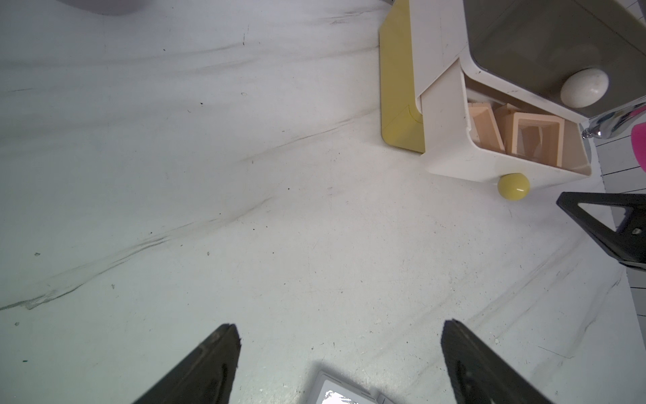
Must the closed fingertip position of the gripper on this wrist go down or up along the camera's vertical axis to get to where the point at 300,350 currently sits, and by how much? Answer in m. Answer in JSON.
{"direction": "down", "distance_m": 0.091}

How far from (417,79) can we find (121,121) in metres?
0.30

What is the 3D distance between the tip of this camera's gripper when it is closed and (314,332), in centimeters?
16.5

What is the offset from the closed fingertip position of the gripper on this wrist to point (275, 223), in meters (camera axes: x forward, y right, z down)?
(0.149, -0.063, -0.030)

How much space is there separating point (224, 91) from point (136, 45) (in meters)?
0.09

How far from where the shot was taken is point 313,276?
0.819ft

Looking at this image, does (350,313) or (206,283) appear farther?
(350,313)

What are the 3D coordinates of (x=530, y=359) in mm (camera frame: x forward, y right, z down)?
(356, 310, 231)

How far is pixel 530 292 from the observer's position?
387 millimetres

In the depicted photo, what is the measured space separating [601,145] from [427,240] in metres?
0.67

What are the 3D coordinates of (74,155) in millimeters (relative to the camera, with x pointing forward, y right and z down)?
(191, -219, -38)

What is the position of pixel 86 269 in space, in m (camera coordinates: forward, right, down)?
(0.181, -0.198, 0.050)

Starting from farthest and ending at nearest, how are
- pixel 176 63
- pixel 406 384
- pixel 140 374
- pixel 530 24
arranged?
1. pixel 406 384
2. pixel 176 63
3. pixel 140 374
4. pixel 530 24

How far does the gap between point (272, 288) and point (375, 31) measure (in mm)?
385

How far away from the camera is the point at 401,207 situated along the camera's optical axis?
314 millimetres

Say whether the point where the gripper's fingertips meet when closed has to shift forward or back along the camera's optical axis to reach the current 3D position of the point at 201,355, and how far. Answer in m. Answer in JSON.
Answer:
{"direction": "back", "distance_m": 0.022}

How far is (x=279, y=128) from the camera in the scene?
267 millimetres

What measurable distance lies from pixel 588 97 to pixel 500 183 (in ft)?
0.33

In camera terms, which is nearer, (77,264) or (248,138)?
(77,264)

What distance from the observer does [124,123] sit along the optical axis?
0.685ft

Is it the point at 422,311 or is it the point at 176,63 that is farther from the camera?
the point at 422,311

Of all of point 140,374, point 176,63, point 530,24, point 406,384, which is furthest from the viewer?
point 406,384

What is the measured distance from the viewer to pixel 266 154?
0.26 meters

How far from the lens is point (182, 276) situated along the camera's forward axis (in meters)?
0.20

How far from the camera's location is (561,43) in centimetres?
17.1

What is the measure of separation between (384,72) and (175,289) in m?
0.35

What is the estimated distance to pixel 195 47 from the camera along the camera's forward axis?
0.810 ft
